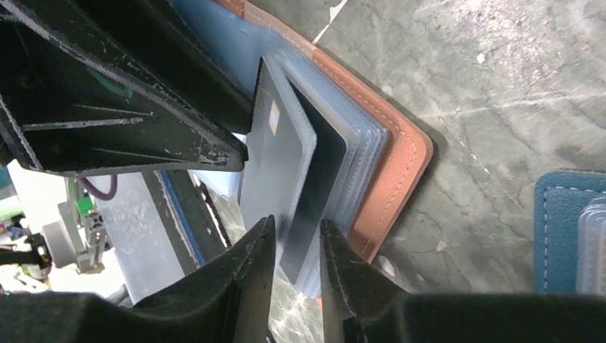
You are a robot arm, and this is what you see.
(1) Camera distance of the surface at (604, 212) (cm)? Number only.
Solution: 7.5
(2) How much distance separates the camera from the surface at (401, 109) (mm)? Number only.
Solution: 124
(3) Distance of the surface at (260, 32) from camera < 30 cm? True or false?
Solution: true
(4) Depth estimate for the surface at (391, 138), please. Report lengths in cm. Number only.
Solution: 12.7
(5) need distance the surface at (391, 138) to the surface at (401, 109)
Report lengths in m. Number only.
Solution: 0.009
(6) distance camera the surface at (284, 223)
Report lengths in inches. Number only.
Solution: 6.5
